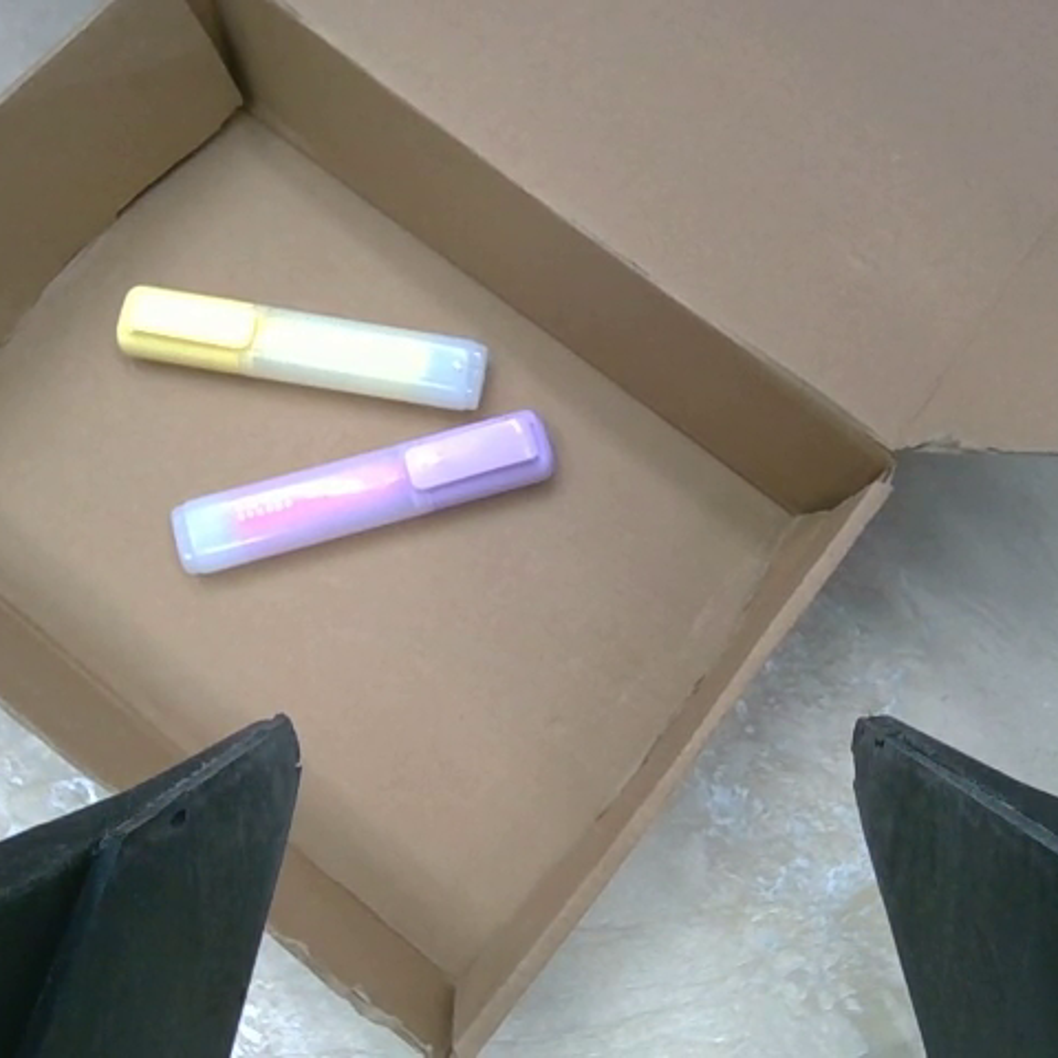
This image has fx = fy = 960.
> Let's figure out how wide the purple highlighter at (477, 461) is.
2.3 centimeters
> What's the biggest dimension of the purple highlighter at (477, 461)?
11.6 centimeters
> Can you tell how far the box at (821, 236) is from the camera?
28.3 centimeters
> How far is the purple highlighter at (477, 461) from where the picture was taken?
29.5 centimeters
